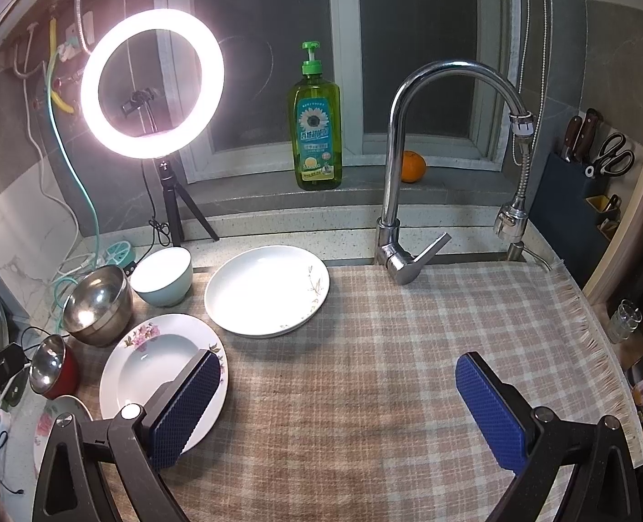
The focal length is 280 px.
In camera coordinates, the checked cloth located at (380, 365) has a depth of 31.1 centimeters.
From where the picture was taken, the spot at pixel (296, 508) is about 19.4 centimeters away.
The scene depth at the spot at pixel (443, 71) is 24.0 centimeters.
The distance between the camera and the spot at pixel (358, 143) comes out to 58.9 centimeters.
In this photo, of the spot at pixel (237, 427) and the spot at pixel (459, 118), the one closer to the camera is the spot at pixel (237, 427).
